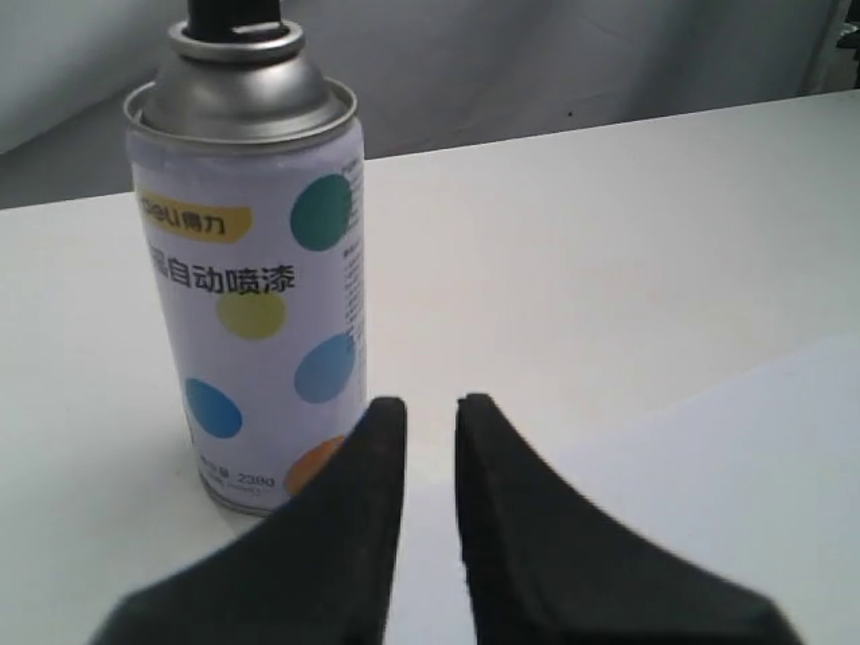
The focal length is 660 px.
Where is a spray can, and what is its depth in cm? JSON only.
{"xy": [246, 144], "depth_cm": 15.0}
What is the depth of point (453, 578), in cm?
21.0
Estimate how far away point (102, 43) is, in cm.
56.1
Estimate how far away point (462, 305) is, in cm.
33.0
